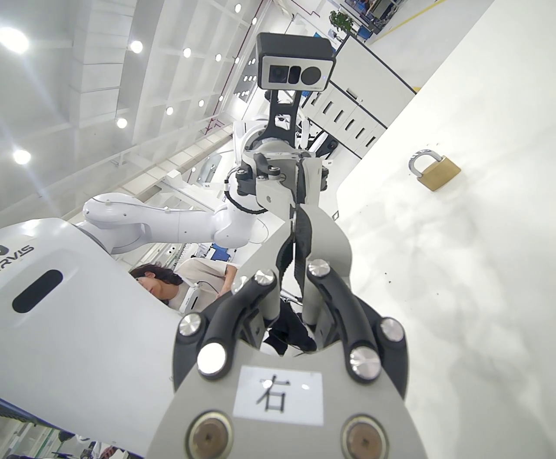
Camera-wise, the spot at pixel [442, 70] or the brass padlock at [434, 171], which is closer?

brass padlock at [434, 171]

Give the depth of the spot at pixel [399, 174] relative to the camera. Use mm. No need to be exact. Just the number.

386

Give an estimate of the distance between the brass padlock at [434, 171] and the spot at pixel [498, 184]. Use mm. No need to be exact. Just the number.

73

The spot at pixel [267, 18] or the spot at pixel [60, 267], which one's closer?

spot at pixel [60, 267]

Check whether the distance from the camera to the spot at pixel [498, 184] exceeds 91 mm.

yes

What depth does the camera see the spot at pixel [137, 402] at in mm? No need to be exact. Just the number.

280

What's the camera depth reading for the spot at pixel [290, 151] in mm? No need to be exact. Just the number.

219

